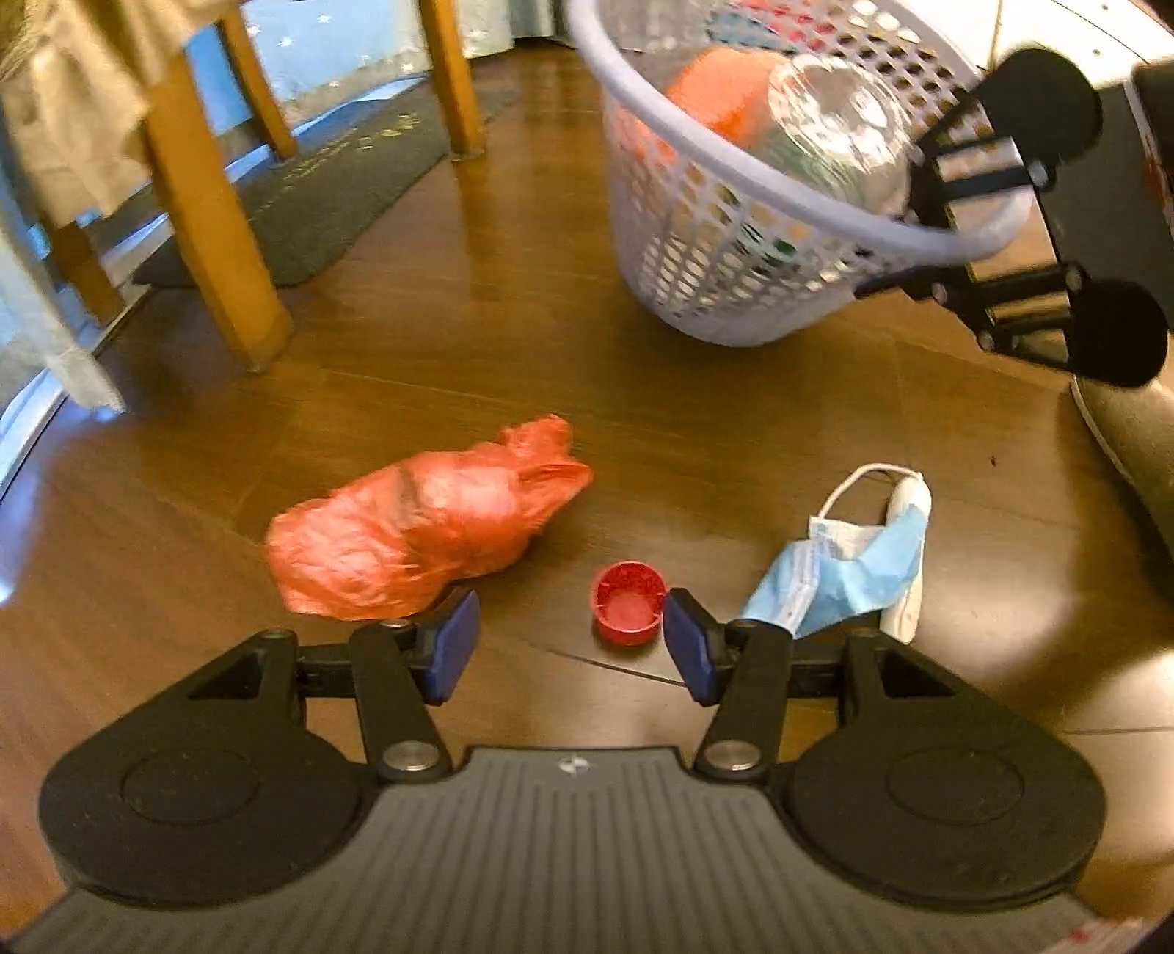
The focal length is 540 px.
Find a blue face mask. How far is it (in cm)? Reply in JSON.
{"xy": [843, 565], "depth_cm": 20.5}
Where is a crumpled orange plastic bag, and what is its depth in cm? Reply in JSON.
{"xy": [417, 529], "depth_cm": 22.2}
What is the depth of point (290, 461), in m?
0.321
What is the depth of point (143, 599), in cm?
26.4
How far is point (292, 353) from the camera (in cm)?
38.5
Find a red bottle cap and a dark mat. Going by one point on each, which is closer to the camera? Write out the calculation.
Red bottle cap: pixel (628, 601), depth ≈ 25.4 cm
Dark mat: pixel (330, 183), depth ≈ 57.4 cm
Compare the depths: 25.4 < 57.4
Closer to the camera: red bottle cap
